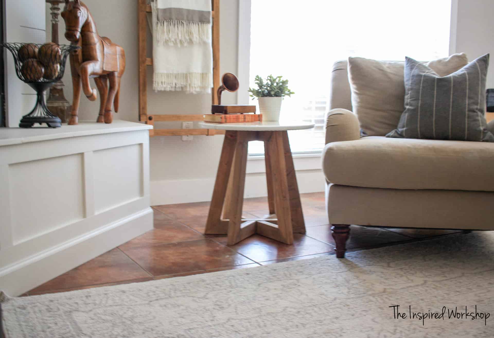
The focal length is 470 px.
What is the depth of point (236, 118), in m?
2.270
